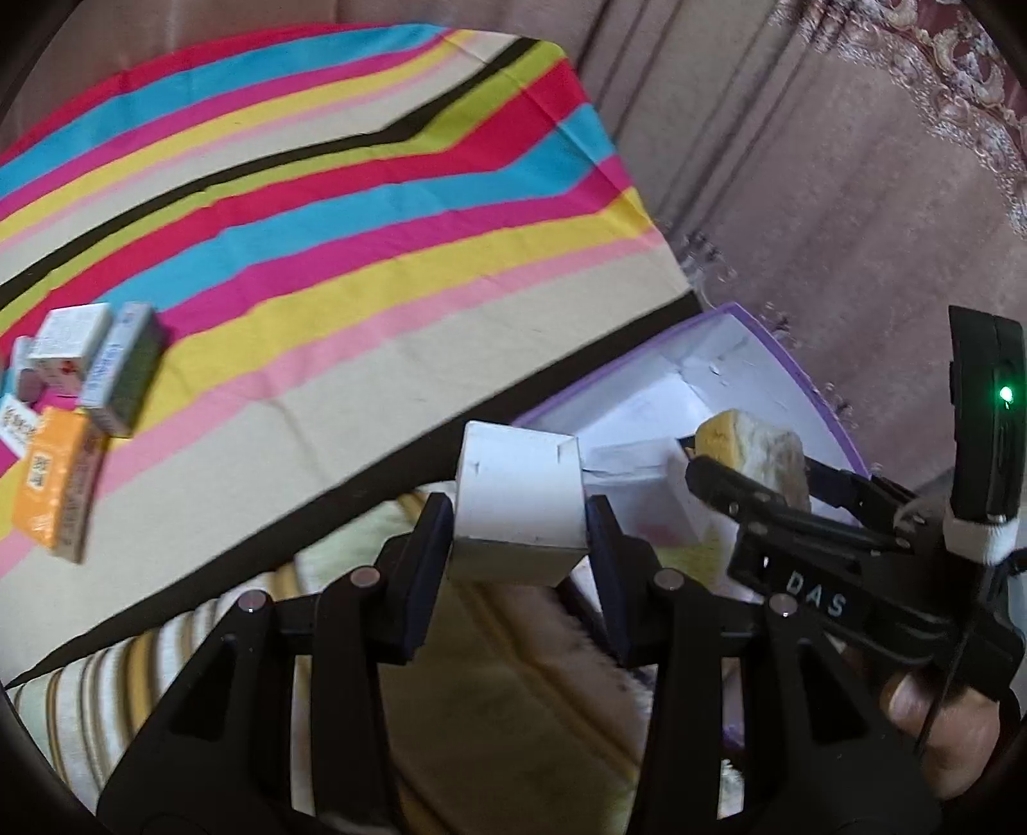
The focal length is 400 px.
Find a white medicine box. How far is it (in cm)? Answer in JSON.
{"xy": [518, 528], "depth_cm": 10.8}
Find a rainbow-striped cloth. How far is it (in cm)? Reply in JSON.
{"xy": [372, 227], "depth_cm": 26.8}
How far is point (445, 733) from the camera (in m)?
0.084
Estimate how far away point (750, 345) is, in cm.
35.6
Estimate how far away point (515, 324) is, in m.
0.250
